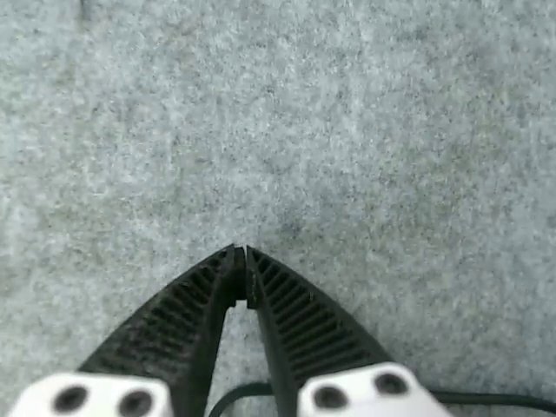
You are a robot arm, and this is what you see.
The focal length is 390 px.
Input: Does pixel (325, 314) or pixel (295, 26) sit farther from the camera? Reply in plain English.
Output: Pixel (295, 26) is the farther one.
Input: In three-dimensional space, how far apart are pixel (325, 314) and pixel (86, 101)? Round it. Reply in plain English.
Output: ~13 cm
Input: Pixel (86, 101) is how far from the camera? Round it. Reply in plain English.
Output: Depth: 17 cm.
